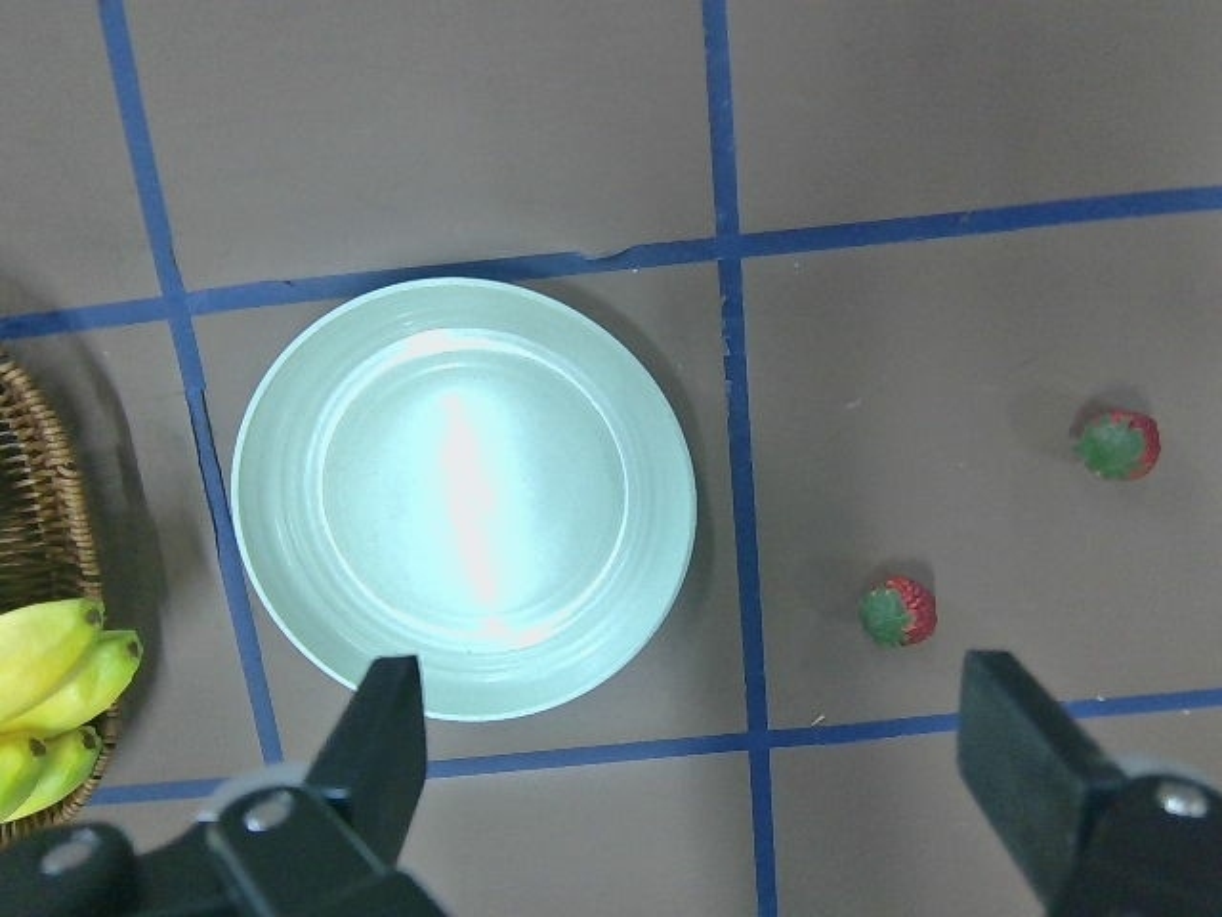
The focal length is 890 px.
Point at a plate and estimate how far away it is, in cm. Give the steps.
Position in the image: (464, 486)
Opposite edges: (246, 419), (684, 576)
Span in the image = sqrt((684 - 246)**2 + (576 - 419)**2) = 465 px
Actual span ~ 19.8 cm
Depth = focal length * actual span / span in the image = 890 * 19.8 / 465 = 37.9 cm
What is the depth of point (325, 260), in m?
0.382
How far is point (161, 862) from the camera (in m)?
0.099
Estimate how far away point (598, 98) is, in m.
0.365
